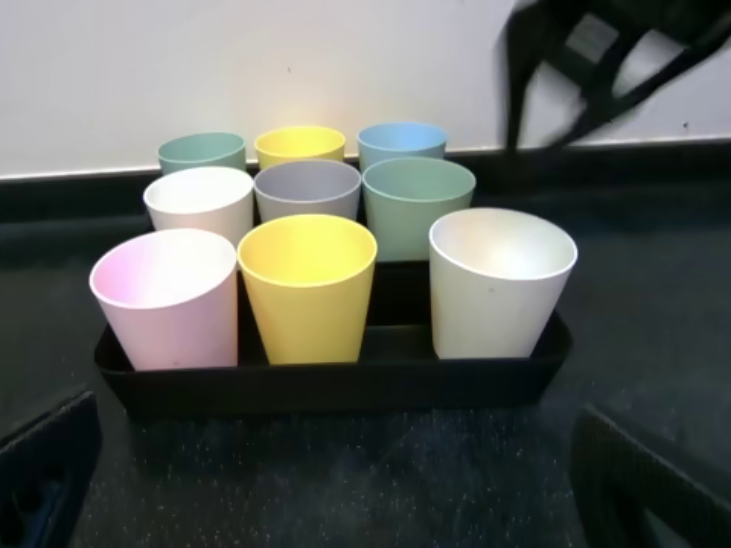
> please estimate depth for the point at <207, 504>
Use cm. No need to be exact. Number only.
24
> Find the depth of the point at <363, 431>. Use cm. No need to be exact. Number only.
28
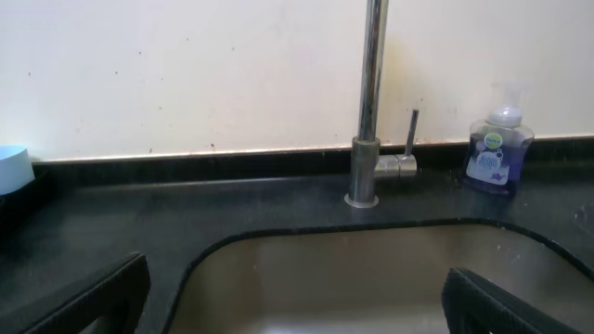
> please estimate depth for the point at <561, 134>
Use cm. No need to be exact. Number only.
58
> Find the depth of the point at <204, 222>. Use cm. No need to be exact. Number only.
43
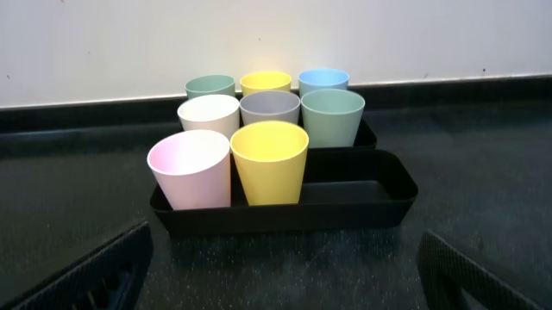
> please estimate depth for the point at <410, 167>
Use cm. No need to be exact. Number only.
37
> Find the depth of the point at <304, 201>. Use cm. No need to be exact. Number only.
32
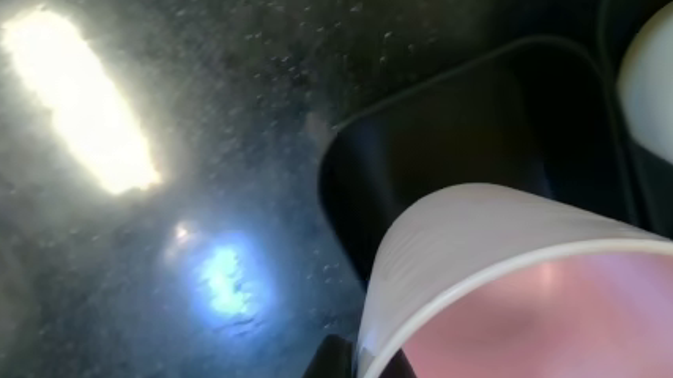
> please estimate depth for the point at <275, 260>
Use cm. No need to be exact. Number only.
20
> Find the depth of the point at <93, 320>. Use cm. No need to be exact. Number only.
19
